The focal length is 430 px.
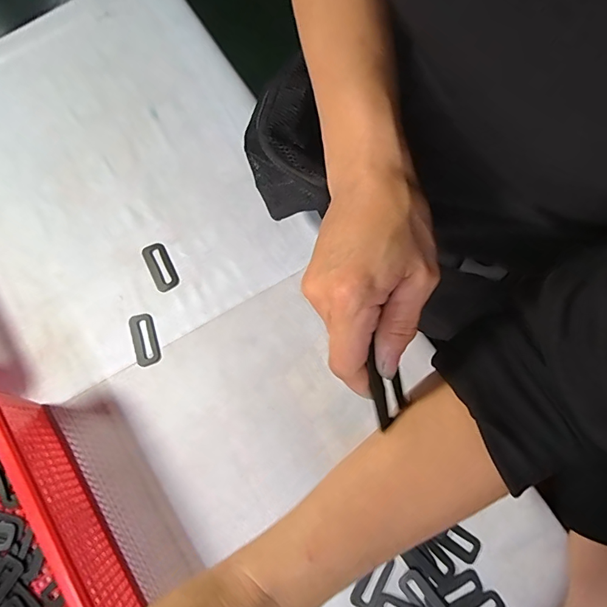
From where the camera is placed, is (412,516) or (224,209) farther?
(224,209)

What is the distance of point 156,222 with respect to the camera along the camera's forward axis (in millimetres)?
527

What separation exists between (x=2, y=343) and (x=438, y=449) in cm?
50.8

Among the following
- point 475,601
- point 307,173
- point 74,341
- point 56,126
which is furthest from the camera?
point 56,126

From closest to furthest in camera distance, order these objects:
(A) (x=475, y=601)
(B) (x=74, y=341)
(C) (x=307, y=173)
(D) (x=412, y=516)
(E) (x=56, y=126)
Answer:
(D) (x=412, y=516) → (C) (x=307, y=173) → (A) (x=475, y=601) → (B) (x=74, y=341) → (E) (x=56, y=126)

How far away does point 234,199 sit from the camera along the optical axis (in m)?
0.53

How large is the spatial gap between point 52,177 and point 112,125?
10.3 centimetres

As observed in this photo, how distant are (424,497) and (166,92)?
0.57 meters

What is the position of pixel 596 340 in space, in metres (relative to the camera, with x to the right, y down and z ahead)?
(0.127, 0.016, 0.184)

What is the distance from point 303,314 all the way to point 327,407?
0.366 feet

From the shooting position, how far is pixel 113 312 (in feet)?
1.64

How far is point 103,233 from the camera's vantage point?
0.52 meters

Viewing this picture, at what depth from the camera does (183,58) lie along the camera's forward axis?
57.3cm

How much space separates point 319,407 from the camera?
18.98 inches

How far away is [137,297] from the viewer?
50.4 cm

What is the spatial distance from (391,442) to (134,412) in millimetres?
350

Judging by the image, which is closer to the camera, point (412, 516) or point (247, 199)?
point (412, 516)

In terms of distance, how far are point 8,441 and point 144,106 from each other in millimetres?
430

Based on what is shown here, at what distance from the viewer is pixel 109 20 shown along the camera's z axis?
0.59 metres

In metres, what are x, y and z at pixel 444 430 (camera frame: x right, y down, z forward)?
(0.074, 0.067, 0.224)

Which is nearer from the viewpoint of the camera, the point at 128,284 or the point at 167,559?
the point at 167,559

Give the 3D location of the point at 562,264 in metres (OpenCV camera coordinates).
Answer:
(0.142, -0.021, 0.233)

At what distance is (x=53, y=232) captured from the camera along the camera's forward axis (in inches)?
20.60
